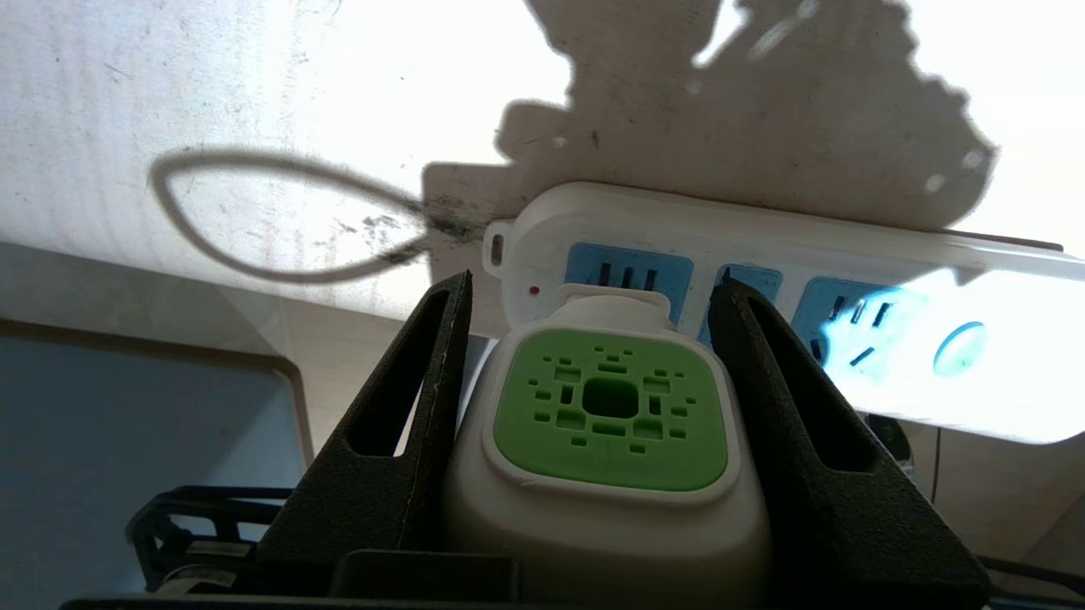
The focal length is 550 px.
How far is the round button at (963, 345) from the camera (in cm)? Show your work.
Actual size ≈ 2.2 cm
Endpoints: (938, 375), (982, 324)
Size in the image = √((982 − 938)² + (375 − 324)²) = 67 px
Distance = focal length × actual size ÷ size in the image = 550 × 2.2 ÷ 67 = 18.1 cm
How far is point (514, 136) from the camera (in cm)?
17.5
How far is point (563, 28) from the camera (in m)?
0.158
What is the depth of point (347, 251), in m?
0.202
